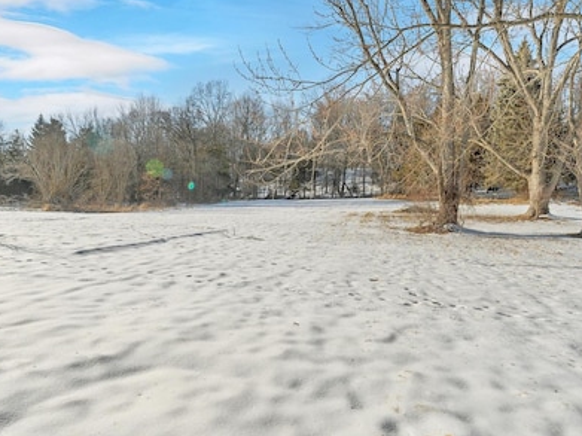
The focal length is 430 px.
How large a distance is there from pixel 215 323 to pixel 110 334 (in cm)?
85

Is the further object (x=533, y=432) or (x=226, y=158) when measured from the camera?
(x=226, y=158)

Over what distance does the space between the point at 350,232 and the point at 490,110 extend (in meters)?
5.96

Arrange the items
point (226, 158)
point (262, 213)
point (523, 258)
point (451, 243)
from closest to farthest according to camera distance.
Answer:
point (523, 258), point (451, 243), point (262, 213), point (226, 158)

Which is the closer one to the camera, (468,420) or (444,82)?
(468,420)

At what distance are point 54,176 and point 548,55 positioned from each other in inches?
983

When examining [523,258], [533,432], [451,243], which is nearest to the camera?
[533,432]

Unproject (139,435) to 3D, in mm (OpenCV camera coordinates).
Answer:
(-734, 1044, 2007)

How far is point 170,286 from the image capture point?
16.2 ft

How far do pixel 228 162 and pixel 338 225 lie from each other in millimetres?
30110

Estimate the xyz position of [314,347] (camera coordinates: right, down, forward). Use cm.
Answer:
(17, 98, 324)

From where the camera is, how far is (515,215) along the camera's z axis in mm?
19251

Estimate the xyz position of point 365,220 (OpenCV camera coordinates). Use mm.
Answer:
(2829, 109, 16729)

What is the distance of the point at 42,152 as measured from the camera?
24.7 m

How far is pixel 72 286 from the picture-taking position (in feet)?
15.4

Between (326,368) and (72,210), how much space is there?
25.0 metres

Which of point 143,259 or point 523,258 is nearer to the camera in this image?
point 143,259

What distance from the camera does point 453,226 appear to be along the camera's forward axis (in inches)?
477

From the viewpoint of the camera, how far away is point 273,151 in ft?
23.0

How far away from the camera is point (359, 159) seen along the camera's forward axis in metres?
11.3

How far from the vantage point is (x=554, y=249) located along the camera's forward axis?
9.49 m

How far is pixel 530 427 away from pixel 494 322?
1952 millimetres

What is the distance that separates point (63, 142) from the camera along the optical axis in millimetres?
26423
